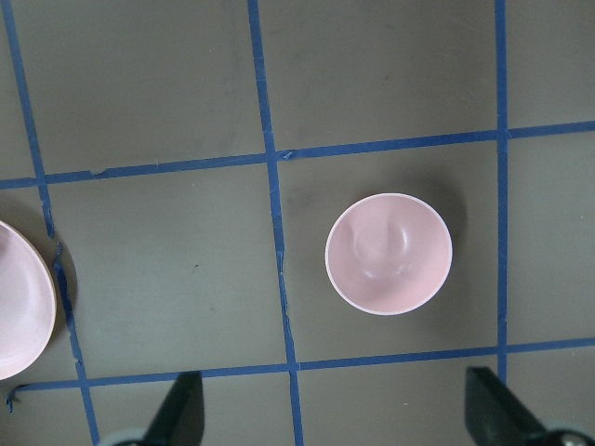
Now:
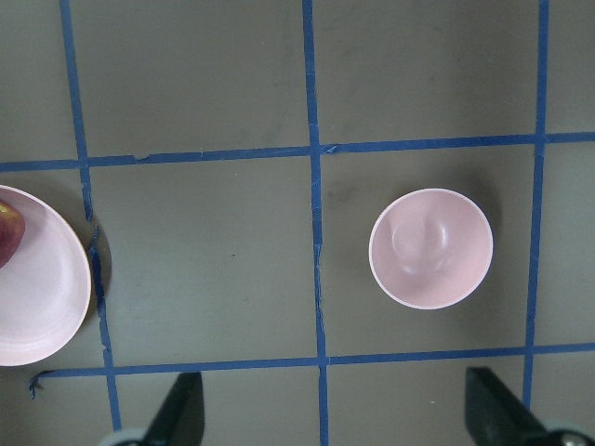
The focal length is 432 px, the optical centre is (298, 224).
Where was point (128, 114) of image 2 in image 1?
[81, 130]
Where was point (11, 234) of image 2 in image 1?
out of view
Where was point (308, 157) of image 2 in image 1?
[264, 164]
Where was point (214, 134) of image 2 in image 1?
[168, 145]
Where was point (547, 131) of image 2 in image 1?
[509, 126]
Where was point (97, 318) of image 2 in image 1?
[66, 332]
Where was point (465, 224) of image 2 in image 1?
[425, 227]
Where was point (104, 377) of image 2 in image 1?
[79, 389]
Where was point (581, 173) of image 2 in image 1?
[547, 168]
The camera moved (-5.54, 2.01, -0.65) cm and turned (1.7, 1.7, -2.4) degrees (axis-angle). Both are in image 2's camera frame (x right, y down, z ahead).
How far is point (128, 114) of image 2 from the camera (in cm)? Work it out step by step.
Same point in image 1: (81, 130)
Lens distortion: small
Corrected for the turn = (81, 130) rotated by (-1.7, -1.7, 2.4) degrees = (70, 133)
Disparity in x = 70 - 128 = -58 px
Pixels from centre = 70 - 298 = -228 px
Depth = (focal length * move right - pixels from centre * move ahead) / disparity = (432 * (-5.54) - (-228) * (-0.65)) / (-58) = (-2393.28 - 148.2) / (-58) = -2541.48 / (-58) = 43.8 cm
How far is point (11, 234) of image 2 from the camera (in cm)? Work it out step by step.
Same point in image 1: out of view, so can't triangulate
Depth: about 41.6 cm
